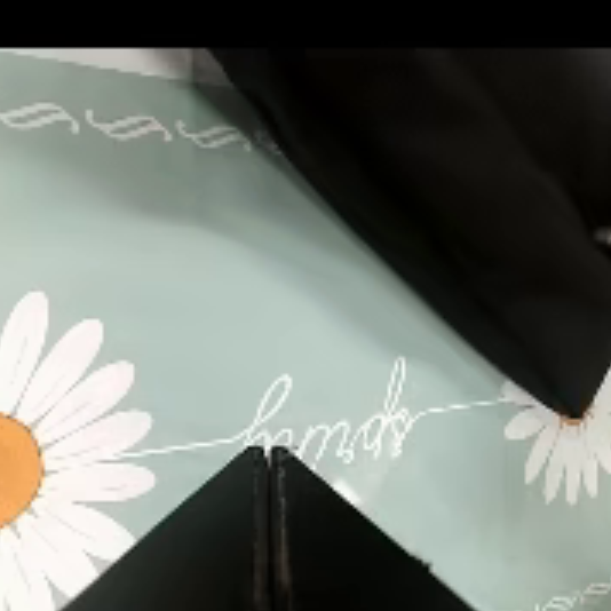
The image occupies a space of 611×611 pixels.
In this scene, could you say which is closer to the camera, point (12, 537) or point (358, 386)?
point (12, 537)

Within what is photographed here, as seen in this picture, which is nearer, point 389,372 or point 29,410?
point 29,410

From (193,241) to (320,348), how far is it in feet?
0.233

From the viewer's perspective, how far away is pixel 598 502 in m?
0.452

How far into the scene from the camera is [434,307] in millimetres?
375

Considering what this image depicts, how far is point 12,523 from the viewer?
0.254 m

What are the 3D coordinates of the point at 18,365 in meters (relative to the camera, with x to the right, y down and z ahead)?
(-0.091, 0.019, 0.258)

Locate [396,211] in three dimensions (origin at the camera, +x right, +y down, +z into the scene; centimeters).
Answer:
(3.6, -3.7, 33.1)

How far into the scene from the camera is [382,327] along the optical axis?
0.356m

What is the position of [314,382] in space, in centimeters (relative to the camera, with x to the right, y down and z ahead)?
(0.3, 3.1, 33.1)

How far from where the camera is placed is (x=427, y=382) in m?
0.372

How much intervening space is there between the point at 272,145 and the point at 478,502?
19.5cm

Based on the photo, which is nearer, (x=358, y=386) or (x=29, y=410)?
(x=29, y=410)

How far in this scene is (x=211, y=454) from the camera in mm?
301

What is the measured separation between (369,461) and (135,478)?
109 mm

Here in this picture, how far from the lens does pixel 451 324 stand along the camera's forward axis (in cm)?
38.2

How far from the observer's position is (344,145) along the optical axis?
313mm

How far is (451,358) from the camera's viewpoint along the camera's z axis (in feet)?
1.252

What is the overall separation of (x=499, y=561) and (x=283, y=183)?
0.215m

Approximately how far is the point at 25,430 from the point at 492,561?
0.794 feet
